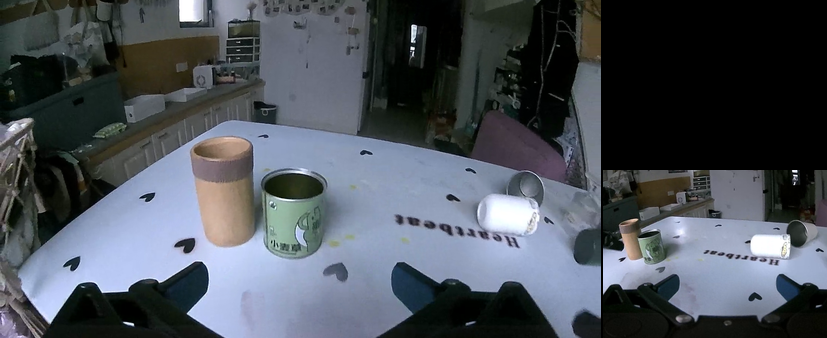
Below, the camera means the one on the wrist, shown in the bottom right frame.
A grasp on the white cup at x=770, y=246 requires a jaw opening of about 5.8 cm.
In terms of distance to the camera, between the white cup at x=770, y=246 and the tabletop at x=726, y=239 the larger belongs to the tabletop.
